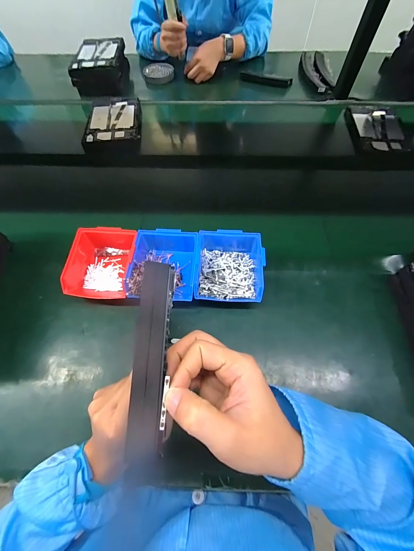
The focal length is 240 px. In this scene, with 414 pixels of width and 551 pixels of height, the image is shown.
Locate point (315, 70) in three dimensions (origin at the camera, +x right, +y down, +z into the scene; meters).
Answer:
(0.403, -0.763, 0.908)

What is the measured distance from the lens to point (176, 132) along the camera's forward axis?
1.077 metres

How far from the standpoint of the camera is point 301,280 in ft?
1.604

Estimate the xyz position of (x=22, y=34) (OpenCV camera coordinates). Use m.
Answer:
(-1.032, -1.347, 1.365)

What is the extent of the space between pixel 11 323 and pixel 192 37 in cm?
120.0

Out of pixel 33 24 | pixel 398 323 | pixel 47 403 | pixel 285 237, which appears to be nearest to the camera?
pixel 47 403

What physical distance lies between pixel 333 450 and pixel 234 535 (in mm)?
226

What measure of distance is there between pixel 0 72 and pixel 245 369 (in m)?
1.382

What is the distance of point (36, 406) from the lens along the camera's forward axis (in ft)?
1.293

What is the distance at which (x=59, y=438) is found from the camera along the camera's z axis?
380 mm

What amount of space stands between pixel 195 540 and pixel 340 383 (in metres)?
0.301

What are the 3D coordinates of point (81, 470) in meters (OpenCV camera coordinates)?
(-0.142, 0.222, 0.278)

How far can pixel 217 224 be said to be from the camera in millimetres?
662

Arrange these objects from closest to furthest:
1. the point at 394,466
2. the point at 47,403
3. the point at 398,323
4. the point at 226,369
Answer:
the point at 226,369
the point at 394,466
the point at 47,403
the point at 398,323

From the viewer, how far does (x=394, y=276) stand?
477 mm

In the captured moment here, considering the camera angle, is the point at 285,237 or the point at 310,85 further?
the point at 310,85

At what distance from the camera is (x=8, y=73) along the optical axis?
37.00 inches

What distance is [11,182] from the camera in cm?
63.6

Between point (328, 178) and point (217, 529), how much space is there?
811 millimetres

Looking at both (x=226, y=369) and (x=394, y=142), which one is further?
(x=394, y=142)

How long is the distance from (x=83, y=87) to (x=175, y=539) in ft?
3.821

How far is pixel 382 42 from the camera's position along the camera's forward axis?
97.1 centimetres

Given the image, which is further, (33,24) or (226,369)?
(33,24)
